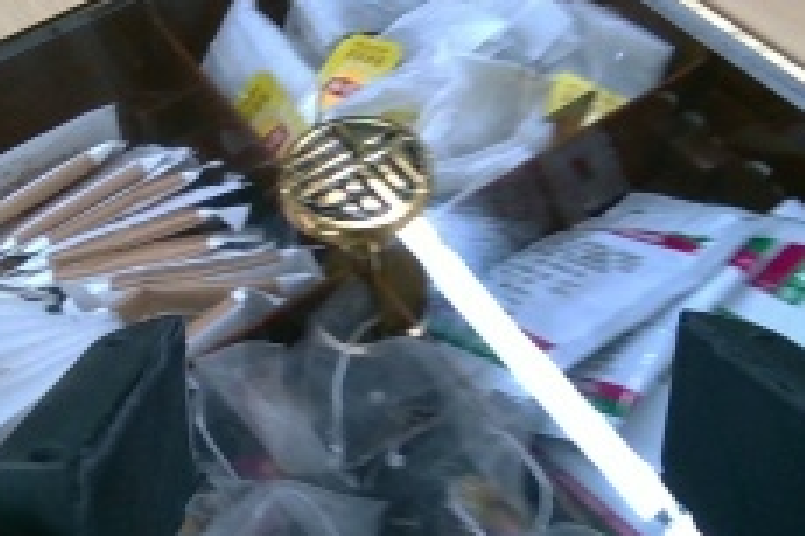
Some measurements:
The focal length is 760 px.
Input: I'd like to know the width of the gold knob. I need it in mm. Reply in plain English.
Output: The gold knob has a width of 33 millimeters.
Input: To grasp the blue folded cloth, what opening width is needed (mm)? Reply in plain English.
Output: I can't spot any blue folded cloth.
